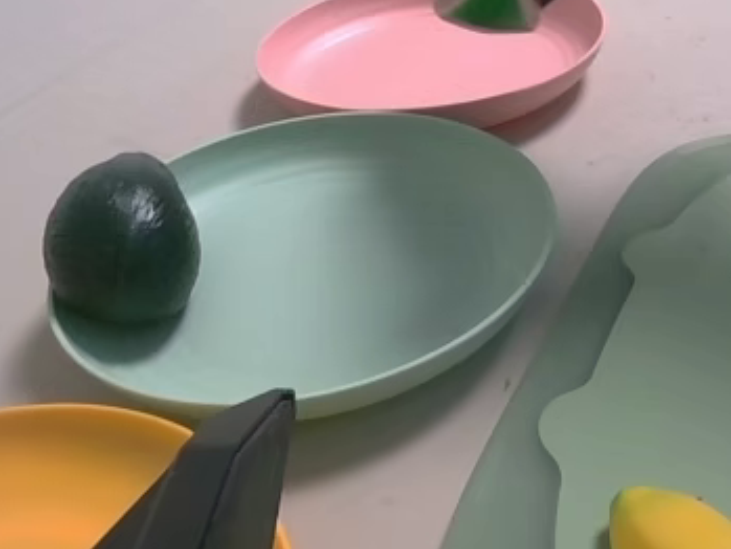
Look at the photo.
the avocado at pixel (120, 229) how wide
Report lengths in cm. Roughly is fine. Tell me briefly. Somewhere near 5 centimeters.
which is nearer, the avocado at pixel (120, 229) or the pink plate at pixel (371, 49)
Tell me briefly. The avocado, by the look of it.
